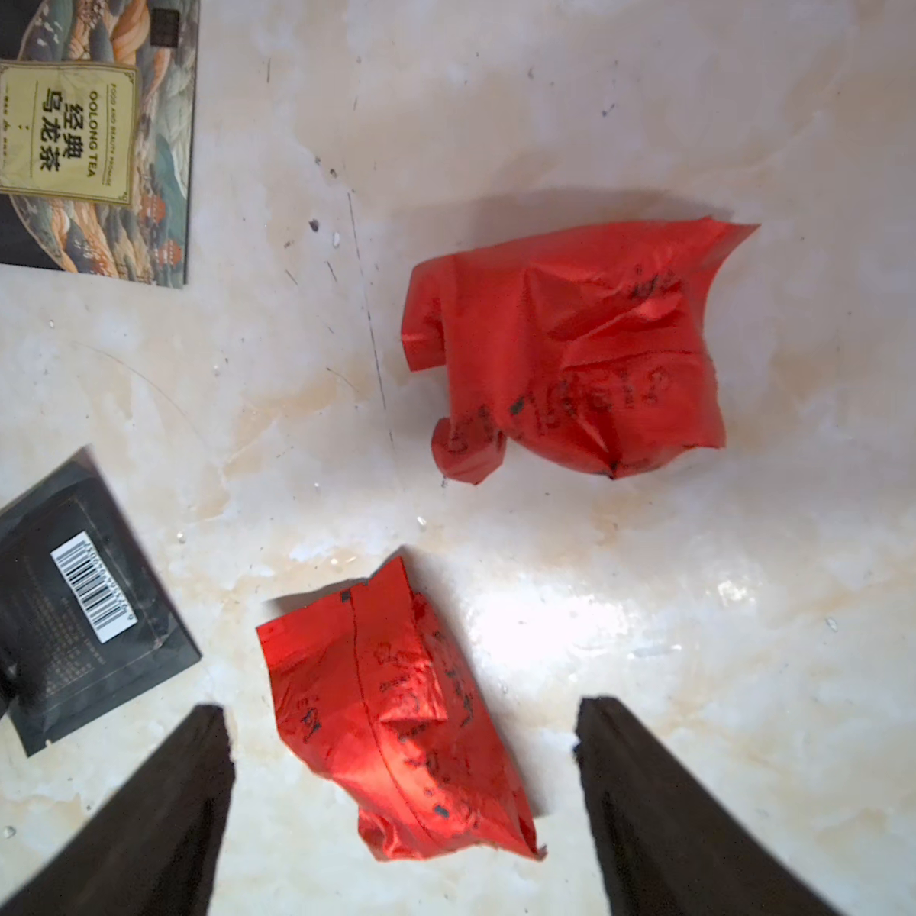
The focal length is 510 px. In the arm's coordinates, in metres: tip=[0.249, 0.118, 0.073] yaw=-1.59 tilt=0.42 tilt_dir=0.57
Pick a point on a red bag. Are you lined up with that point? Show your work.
Red bag: at (377, 701)
Spot straight below the gripper: (452, 601)
Gap right in the picture ≈ -0.017 m
Gap up in the picture ≈ -0.019 m
Picture right, in the arm's axes = (cos(yaw), sin(yaw)) = (cos(-1.59), sin(-1.59)) = (-0.019, -1.000)
Picture up, in the arm's axes = (-sin(yaw), cos(yaw)) = (1.000, -0.019)
Move = gap right · picture right + gap up · picture up = -0.017 · (-0.019, -1.000) + (-0.019) · (1.000, -0.019) = (-0.019, 0.017) m
Target = tip + move = (0.249, 0.118) + (-0.019, 0.017) = (0.230, 0.135) m
Distance to move = √((-0.019)² + 0.017²) = 0.025 m
Lined up (within 0.02 m)? 0.025 ≥ 0.02, so no
